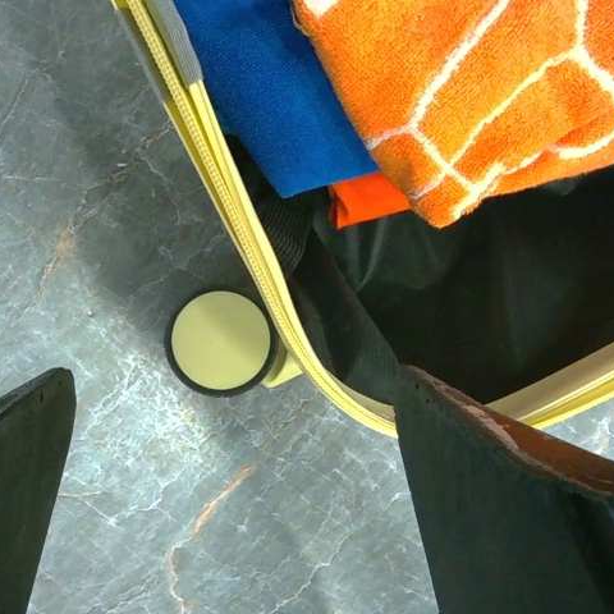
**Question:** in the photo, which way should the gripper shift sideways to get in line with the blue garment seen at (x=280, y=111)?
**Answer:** right

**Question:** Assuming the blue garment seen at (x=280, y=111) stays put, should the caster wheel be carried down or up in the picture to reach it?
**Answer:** up

